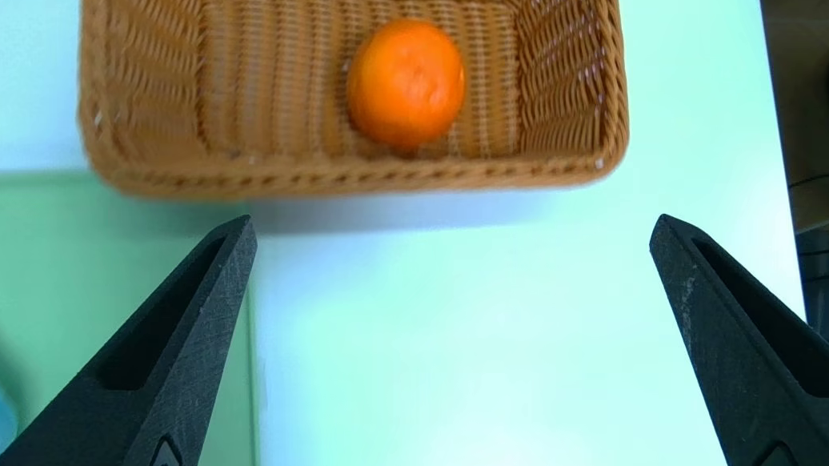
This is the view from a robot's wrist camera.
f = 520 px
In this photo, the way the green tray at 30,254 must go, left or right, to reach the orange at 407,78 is right.
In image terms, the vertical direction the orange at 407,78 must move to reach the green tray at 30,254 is down.
